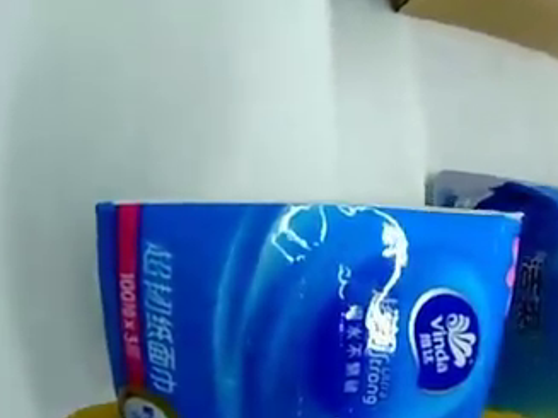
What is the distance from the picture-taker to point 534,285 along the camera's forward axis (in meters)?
0.081

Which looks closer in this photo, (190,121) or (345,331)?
(345,331)

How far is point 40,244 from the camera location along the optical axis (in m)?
0.117

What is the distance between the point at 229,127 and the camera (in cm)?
12.2

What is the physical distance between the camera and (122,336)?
0.065 meters

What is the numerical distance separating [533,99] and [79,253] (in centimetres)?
20.0

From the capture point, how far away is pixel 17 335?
116 mm

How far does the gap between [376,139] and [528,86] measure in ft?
0.277

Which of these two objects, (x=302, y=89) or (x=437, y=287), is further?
(x=302, y=89)

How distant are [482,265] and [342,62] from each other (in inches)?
3.61

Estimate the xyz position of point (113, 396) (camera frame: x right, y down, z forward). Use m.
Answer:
(-0.067, 0.073, 0.118)

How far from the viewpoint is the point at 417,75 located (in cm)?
12.5

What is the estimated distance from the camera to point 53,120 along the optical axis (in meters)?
0.118

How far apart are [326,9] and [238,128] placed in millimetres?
60

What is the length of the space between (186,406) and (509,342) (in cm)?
9.4

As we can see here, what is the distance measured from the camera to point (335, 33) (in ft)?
0.406

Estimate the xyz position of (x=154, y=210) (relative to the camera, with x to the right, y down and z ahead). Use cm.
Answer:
(-2.3, 0.0, 6.4)

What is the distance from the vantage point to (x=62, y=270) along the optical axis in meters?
0.118

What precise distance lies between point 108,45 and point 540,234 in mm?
160

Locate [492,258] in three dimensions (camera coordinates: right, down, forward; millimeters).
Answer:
(42, 9, 61)

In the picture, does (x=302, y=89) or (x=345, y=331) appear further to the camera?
(x=302, y=89)
